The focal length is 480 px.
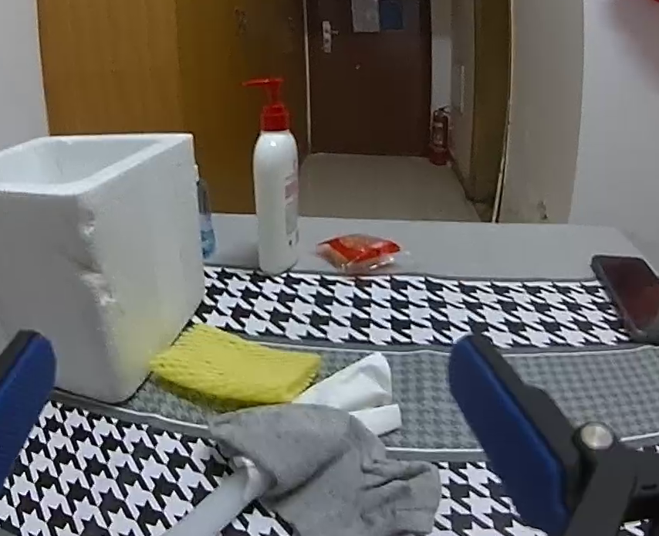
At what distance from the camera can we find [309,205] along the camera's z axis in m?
2.81

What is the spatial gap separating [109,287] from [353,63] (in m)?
3.71

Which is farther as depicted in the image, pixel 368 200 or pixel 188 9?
pixel 368 200

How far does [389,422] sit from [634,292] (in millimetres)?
302

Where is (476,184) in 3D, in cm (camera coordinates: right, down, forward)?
(92.8, -48.8, 282.8)

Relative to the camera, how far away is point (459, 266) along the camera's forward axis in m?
0.50

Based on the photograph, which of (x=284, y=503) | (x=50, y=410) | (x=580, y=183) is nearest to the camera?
(x=284, y=503)

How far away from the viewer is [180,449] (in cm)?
27.3

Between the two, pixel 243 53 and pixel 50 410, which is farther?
pixel 243 53

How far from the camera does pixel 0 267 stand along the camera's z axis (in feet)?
0.84

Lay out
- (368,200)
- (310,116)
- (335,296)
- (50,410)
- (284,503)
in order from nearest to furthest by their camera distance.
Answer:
(284,503) < (50,410) < (335,296) < (368,200) < (310,116)

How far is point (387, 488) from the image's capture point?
0.23 metres

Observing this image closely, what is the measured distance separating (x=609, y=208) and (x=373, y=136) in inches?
108.20

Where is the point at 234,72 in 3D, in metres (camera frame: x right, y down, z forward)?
(-0.401, -0.845, 1.895)

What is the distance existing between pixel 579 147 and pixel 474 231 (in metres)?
0.89

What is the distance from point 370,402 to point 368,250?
21.1cm

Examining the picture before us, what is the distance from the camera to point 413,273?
482mm

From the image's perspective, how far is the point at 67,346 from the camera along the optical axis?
278mm

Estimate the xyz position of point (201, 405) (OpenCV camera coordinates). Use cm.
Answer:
(-8.5, 9.7, 31.1)

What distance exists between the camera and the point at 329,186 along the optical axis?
3.15 meters

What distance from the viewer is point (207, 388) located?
0.30 meters

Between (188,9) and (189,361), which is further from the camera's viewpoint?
(188,9)

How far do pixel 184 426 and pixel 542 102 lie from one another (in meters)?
1.63
